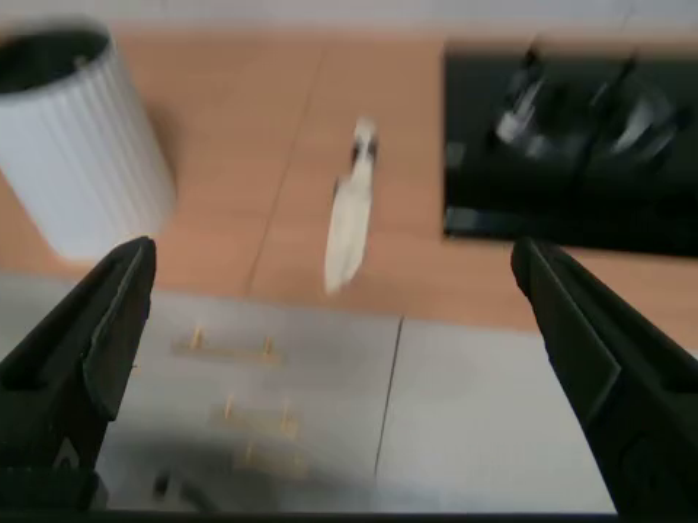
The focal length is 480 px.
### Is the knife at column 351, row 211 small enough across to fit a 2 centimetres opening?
no

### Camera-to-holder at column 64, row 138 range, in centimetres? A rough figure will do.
I'd estimate 40 centimetres.

